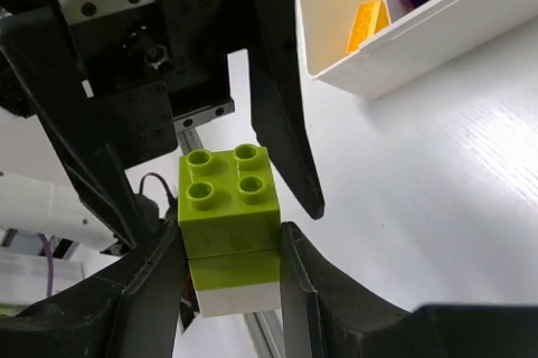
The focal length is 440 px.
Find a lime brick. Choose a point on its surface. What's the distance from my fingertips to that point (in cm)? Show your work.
Where the fingertips would meet: pixel (231, 228), depth: about 14.9 cm
Lime brick: pixel (228, 215), depth: about 13.4 cm
Ahead = object depth - fingertip depth = 13.4 - 14.9 = -1.5 cm
Right of the fingertips: about 0.0 cm
Down from the fingertips: about -0.6 cm
Straight-line distance = sqrt(ahead^2 + right^2 + down^2) = sqrt((-1.5)^2 + 0.0^2 + (-0.6)^2) = 1.6 cm
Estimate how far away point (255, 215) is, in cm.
13.5
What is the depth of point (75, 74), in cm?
17.5
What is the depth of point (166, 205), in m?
0.76
